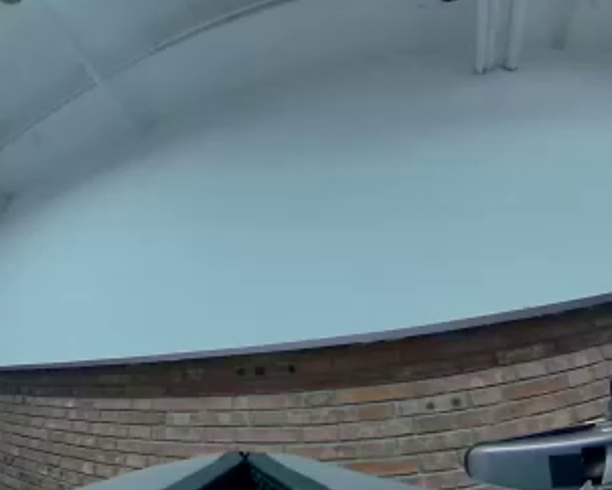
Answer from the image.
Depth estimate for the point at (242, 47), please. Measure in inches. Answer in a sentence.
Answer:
The camera sees the point at (242, 47) at a depth of 74.1 in.
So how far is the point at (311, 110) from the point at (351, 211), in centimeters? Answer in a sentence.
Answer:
Between the point at (311, 110) and the point at (351, 211), the distance is 81.7 cm.
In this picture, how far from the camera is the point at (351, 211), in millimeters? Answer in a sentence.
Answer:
The point at (351, 211) is at a depth of 1278 mm.
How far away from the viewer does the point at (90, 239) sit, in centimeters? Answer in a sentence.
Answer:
In this image, the depth of the point at (90, 239) is roughly 156.8 cm.
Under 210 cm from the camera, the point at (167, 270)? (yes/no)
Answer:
Yes
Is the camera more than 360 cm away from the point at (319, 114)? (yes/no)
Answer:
No
